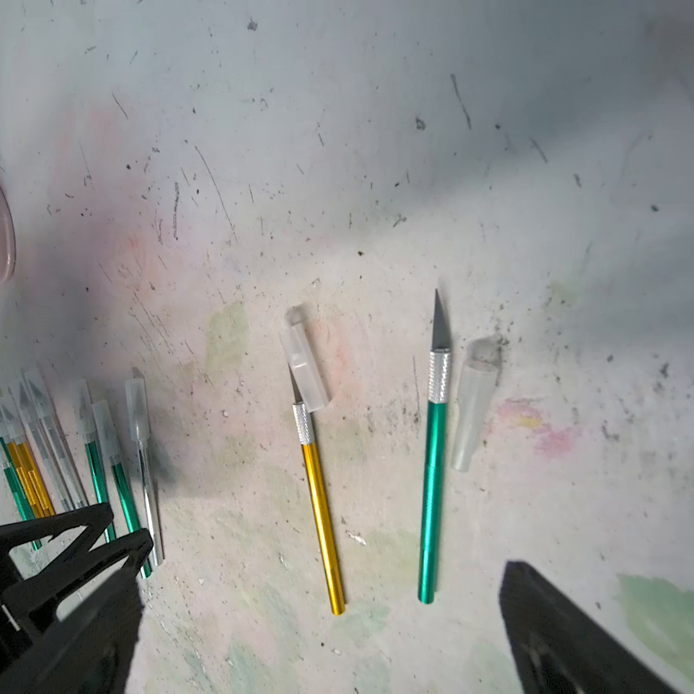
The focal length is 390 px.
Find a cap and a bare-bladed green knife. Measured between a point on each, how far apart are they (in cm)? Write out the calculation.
Cap: at (296, 345), depth ≈ 19.8 cm
Bare-bladed green knife: at (442, 345), depth ≈ 15.9 cm
Gap across the image ≈ 6.1 cm
Depth gap = 19.8 - 15.9 = 3.9 cm
Total distance = √(gap across the image² + depth gap²) = √(6.1² + 3.9²) = 7.2 cm
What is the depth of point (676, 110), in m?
0.11
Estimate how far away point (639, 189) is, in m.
0.12
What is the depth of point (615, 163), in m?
0.12
